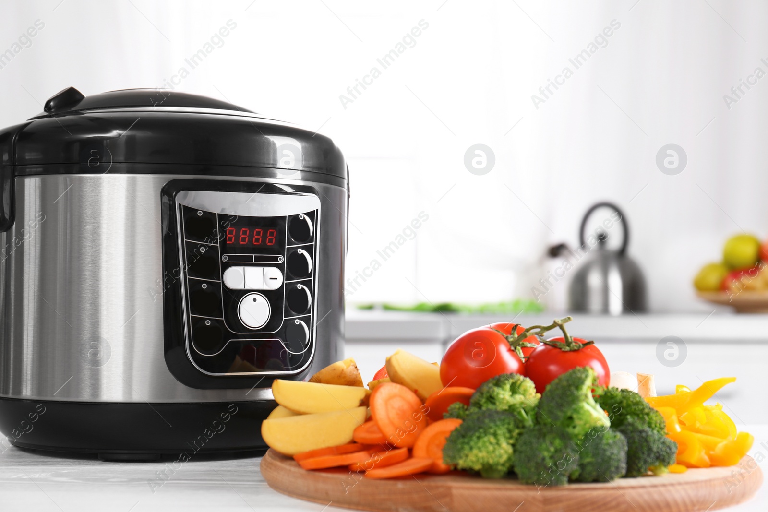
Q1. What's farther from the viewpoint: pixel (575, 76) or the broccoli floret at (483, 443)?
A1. pixel (575, 76)

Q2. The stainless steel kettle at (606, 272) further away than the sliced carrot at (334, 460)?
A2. yes

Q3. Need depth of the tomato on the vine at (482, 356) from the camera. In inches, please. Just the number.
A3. 32.0

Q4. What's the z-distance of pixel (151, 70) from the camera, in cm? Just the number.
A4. 250.6

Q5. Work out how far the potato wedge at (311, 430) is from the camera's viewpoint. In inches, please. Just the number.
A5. 30.9

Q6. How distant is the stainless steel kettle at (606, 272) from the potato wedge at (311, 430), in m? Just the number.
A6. 1.640

